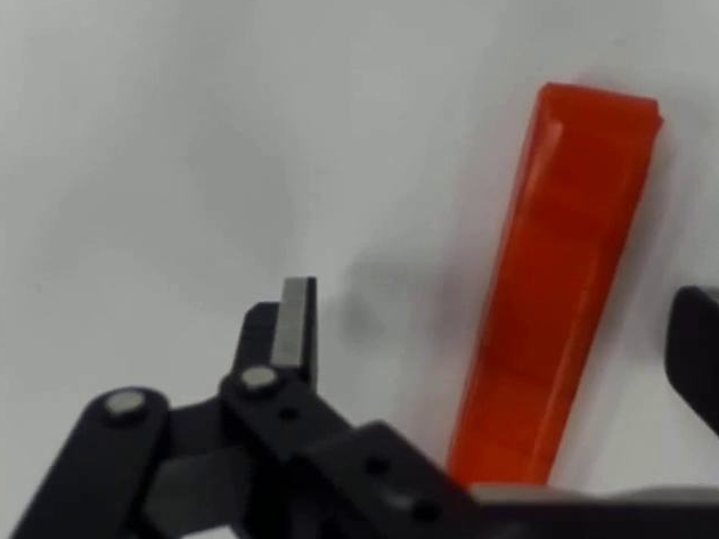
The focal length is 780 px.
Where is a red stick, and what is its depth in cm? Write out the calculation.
Pixel: (563, 276)
Endpoints: (493, 274), (608, 304)
Apparent size = sqrt((608 - 493)**2 + (304 - 274)**2) = 119 px
Physical size ~ 2.2 cm
Depth = focal length * physical size / apparent size = 780 * 2.2 / 119 = 14.4 cm
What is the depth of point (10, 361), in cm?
19.3
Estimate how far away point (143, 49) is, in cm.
16.0
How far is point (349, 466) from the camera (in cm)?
9.2
